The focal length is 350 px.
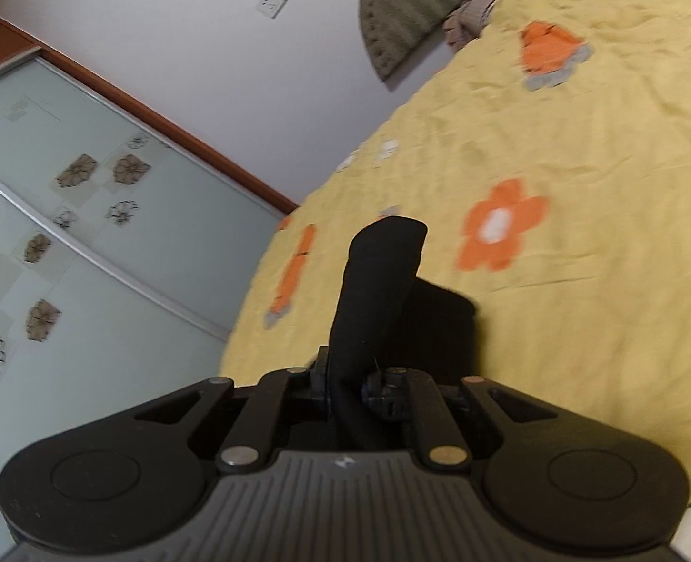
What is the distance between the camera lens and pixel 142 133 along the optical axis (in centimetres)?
133.9

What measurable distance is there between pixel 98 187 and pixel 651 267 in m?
1.50

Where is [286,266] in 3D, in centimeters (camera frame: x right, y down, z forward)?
(-12.1, -3.1, 72.6)

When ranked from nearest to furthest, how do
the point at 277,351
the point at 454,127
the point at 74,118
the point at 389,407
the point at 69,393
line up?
the point at 389,407 → the point at 454,127 → the point at 277,351 → the point at 69,393 → the point at 74,118

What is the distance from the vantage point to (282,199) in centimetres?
163.7

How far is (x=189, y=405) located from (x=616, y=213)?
249 millimetres

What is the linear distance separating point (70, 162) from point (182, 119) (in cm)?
56.8

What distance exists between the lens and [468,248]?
29.4 centimetres

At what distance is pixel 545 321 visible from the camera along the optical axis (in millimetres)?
197

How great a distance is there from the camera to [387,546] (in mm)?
37

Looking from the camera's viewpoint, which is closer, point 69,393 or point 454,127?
point 454,127

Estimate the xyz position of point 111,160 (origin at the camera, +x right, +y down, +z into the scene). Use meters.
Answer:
(-0.972, -0.493, 1.171)

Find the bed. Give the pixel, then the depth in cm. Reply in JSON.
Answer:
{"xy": [594, 250], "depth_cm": 18.5}

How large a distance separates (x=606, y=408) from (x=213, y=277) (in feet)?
4.13

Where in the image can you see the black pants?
[380,279]

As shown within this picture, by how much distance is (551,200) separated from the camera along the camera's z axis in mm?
233

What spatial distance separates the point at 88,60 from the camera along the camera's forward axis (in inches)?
45.08

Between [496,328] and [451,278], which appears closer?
[496,328]

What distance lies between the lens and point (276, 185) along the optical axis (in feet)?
5.32
